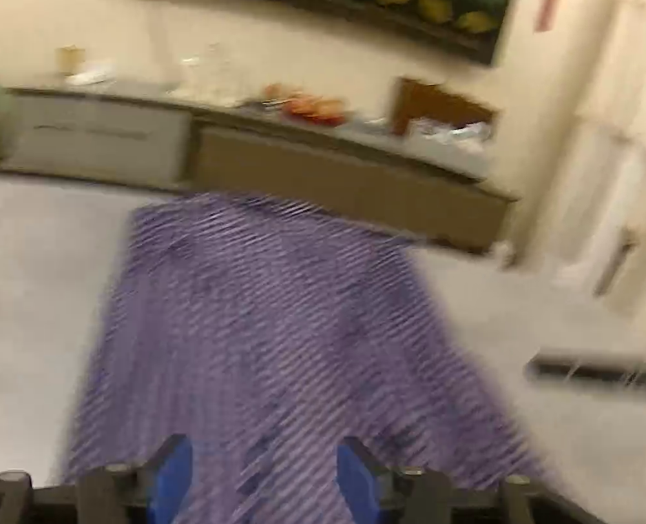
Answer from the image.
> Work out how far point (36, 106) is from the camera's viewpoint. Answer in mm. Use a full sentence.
The depth of point (36, 106) is 1293 millimetres.
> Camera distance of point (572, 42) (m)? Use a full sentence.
The distance from the camera to point (572, 42) is 1.754 metres.
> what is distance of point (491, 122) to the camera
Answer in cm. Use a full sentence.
Along the camera's viewing axis, point (491, 122) is 186.1 centimetres out.
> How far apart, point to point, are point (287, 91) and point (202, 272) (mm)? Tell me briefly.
Straight-line distance, point (287, 91) to point (202, 272): 1420 millimetres.
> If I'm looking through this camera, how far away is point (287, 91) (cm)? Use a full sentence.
From the lens, point (287, 91) is about 172.9 centimetres away.
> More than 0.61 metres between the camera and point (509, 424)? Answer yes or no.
no
